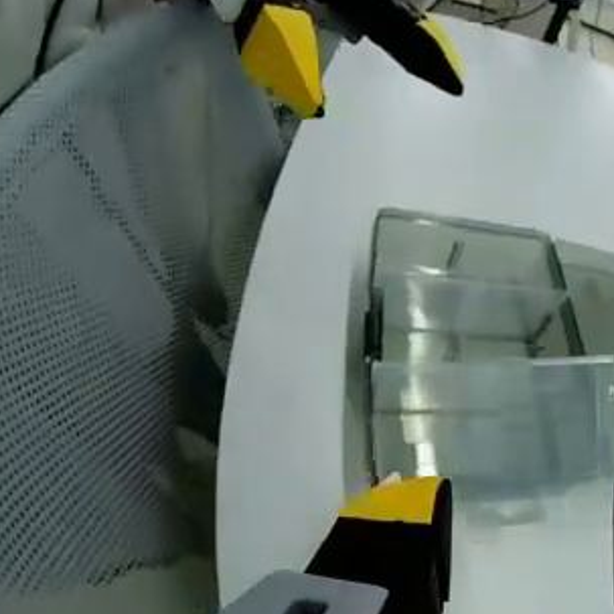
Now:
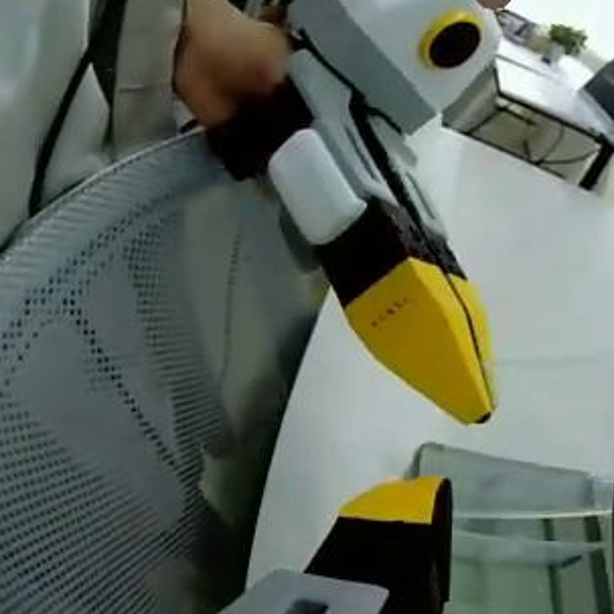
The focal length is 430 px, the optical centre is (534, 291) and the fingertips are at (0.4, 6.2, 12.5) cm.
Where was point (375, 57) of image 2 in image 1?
out of view
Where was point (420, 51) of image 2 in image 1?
out of view
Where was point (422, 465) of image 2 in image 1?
[379, 241]
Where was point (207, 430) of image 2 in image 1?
[191, 250]
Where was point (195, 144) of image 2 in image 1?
[166, 9]
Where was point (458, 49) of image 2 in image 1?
out of view
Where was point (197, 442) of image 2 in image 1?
[181, 260]
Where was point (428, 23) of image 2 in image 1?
out of view
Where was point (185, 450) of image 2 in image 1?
[170, 268]
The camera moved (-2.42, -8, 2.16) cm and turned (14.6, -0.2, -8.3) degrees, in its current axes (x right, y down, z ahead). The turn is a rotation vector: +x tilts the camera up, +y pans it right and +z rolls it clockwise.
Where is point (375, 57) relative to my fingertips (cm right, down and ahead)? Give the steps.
Same point in image 1: out of view, so can't triangulate
Depth by eye ≈ 13.1 cm
Right of the camera ≈ -5.7 cm
Down from the camera ≈ -8.4 cm
From the fingertips = (right, down, depth) − fingertips = (-5.7, -8.4, 13.1) − (0.4, 6.2, 12.5) = (-6.1, -14.6, 0.6) cm
Between the fingers? no
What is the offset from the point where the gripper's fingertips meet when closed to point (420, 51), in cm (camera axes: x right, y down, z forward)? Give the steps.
Same point in image 1: out of view, so can't triangulate
Depth by eye ≈ 13.9 cm
Right of the camera ≈ -4.3 cm
Down from the camera ≈ -9.0 cm
From the fingertips = (right, down, depth) − fingertips = (-4.3, -9.0, 13.9) − (0.4, 6.2, 12.5) = (-4.7, -15.2, 1.4) cm
Between the fingers? no
